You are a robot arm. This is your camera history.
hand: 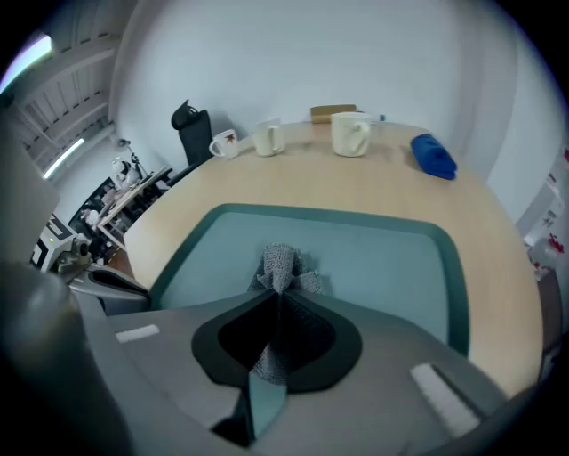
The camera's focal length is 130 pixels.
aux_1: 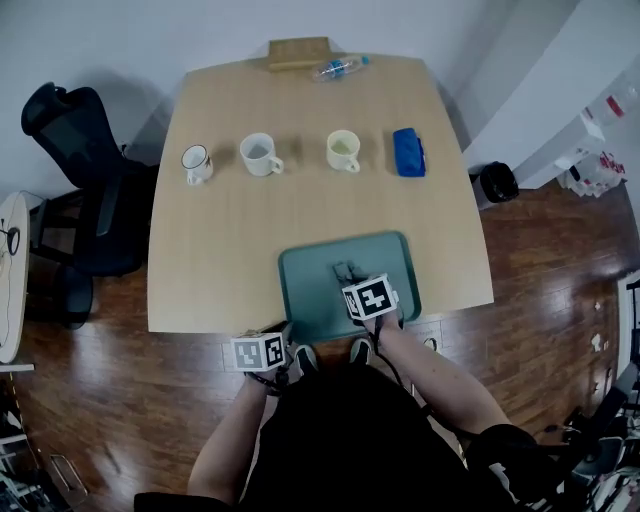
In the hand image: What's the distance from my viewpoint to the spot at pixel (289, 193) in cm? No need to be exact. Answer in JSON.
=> {"result_cm": 22}
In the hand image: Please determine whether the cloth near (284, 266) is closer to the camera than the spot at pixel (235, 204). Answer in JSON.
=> {"result": true}
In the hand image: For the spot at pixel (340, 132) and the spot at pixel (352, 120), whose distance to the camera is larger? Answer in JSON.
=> {"result": "spot at pixel (340, 132)"}
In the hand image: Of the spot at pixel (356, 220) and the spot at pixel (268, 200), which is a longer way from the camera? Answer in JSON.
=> {"result": "spot at pixel (268, 200)"}
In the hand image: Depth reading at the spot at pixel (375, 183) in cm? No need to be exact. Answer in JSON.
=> {"result_cm": 19}
